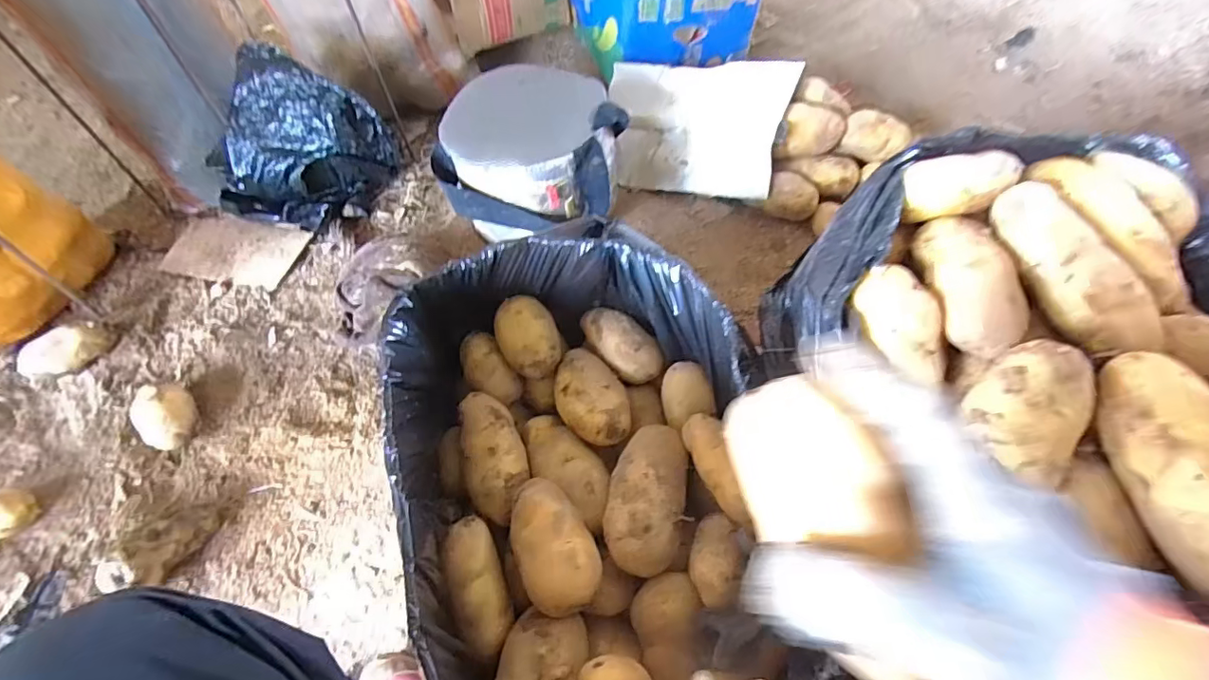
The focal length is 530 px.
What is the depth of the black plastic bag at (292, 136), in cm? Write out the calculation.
Edges: (227, 119), (401, 168)
Real size ≈ 29.2 cm
Size in the image = √((401 - 227)² + (168 - 119)²) = 181 px
Depth = focal length × real size / size in the image = 530 × 29.2 / 181 = 85.5 cm
